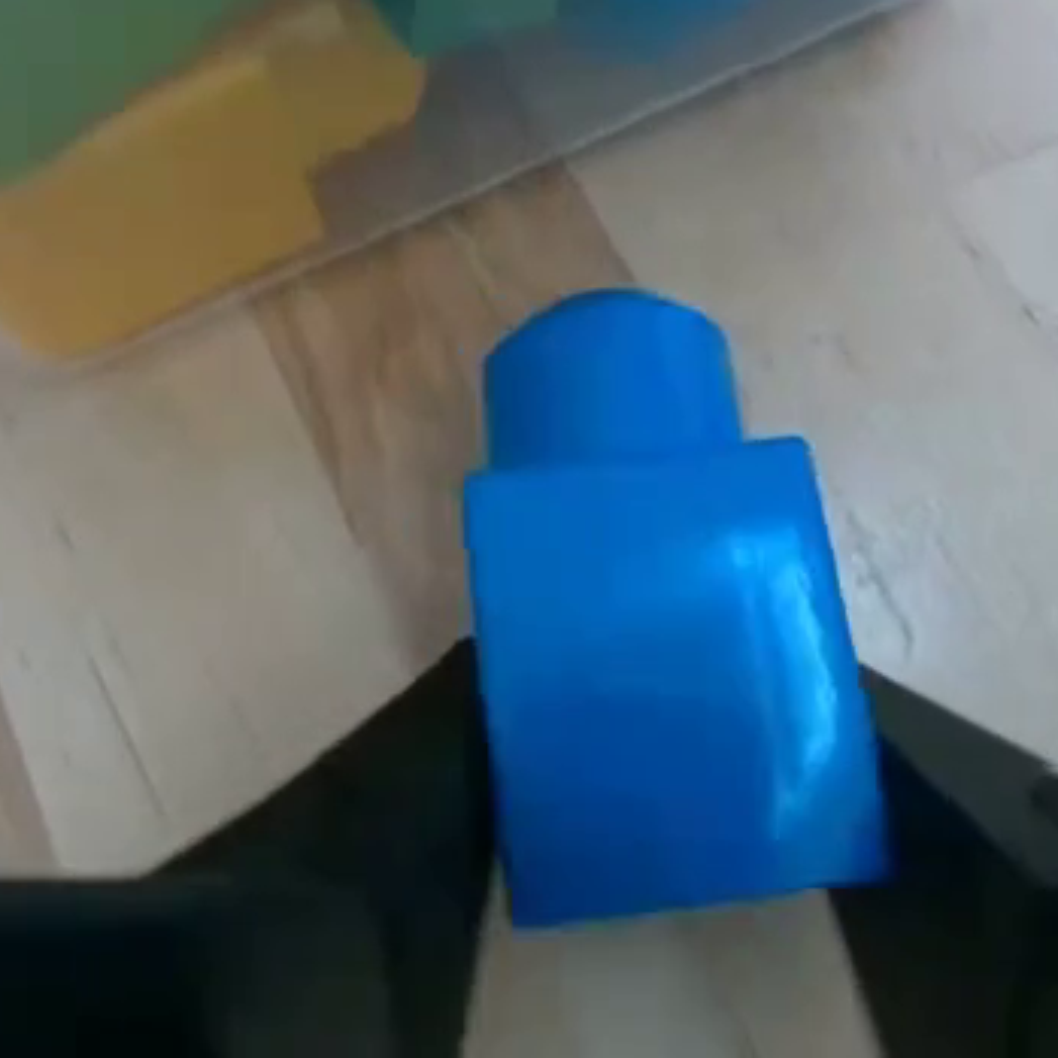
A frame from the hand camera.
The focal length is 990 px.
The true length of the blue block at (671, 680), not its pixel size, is 0.057 m.
